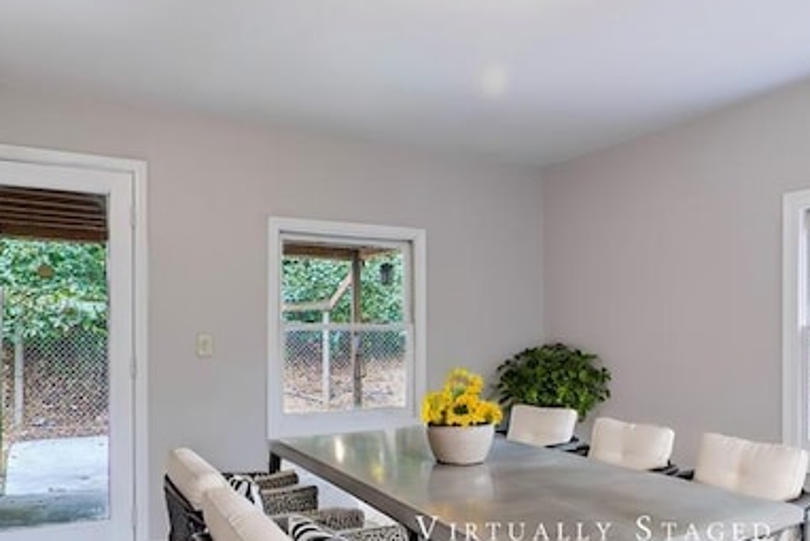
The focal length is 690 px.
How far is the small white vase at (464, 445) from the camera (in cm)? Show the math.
Opposite edges: (426, 436), (495, 435)
Actual size ≈ 26.4 cm
Size in pixels = √((495 - 426)² + (436 - 435)²) = 69 px
Depth = focal length · actual size / size in pixels = 690 · 26.4 / 69 = 264.0 cm
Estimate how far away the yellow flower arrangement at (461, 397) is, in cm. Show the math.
Opposite edges: (420, 410), (502, 410)
Actual size ≈ 32.3 cm
Size in pixels = 502 - 420 = 82 px
Depth = focal length · actual size / size in pixels = 690 · 32.3 / 82 = 271.8 cm
